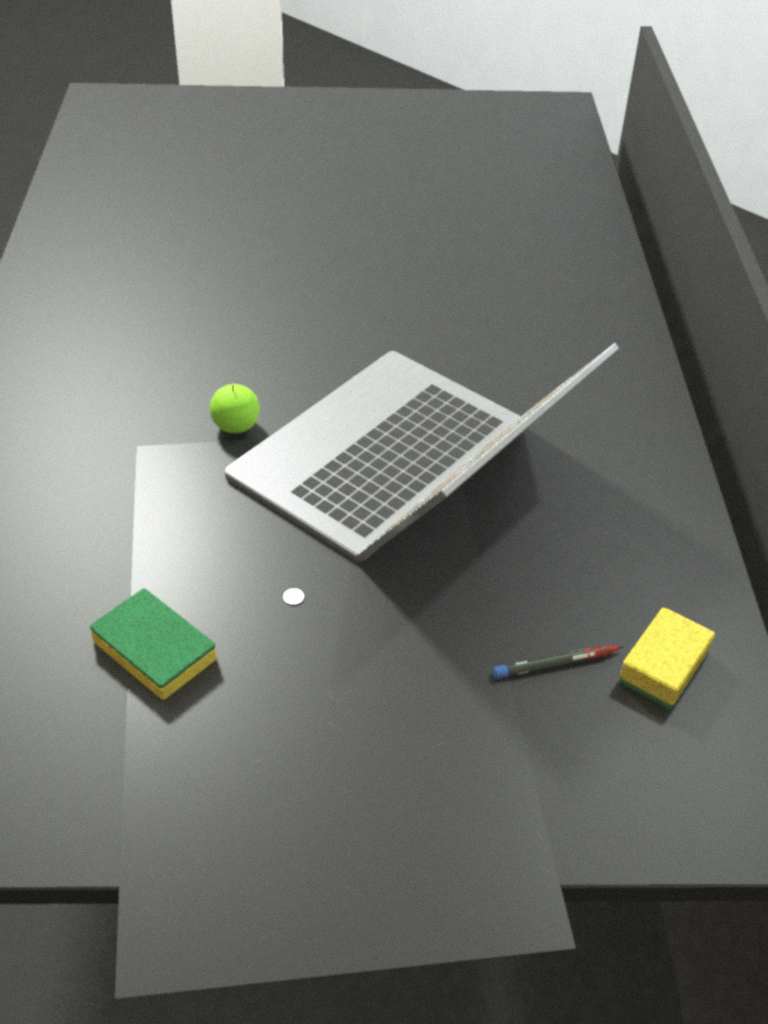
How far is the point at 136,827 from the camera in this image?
1041 mm

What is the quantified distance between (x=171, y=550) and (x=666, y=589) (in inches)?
21.24

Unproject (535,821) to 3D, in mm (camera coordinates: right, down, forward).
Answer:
(137, 279, 1056)

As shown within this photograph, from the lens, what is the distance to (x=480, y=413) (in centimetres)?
144.4

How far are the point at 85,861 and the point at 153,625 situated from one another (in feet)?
0.815

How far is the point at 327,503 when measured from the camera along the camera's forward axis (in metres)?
1.324

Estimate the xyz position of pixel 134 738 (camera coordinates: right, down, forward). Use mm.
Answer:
(-236, 214, 1108)

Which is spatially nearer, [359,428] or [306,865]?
[306,865]

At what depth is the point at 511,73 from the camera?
381.8 centimetres

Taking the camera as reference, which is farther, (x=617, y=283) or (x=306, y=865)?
(x=617, y=283)

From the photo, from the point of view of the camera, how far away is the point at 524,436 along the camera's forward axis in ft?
4.713

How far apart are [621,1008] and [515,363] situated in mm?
990

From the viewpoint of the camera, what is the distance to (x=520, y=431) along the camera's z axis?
118.0 centimetres

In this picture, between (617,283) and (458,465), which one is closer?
(458,465)

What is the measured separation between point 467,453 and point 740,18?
2363mm

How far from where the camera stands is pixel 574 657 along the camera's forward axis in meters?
1.179

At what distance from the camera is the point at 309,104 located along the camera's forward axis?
6.759 ft
